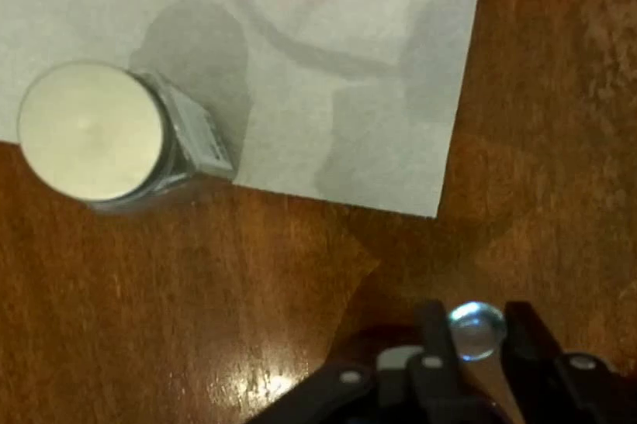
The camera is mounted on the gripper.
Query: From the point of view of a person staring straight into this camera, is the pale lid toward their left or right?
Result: Right
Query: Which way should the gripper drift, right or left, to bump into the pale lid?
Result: Left
